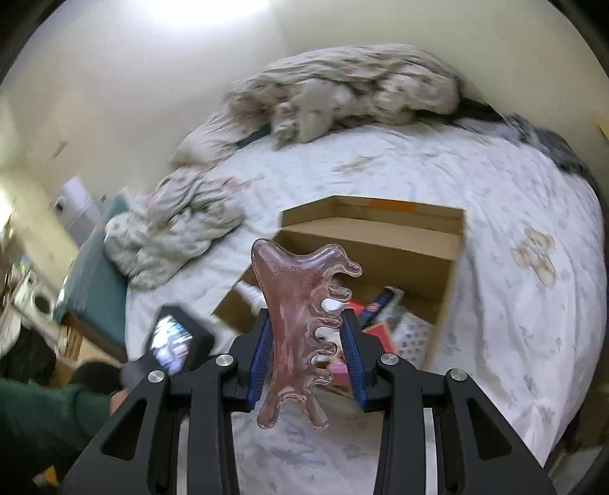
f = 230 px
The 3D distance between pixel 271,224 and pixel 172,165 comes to 121 cm.
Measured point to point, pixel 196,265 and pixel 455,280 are 59 cm apart.
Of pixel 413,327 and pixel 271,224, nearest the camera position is pixel 413,327.
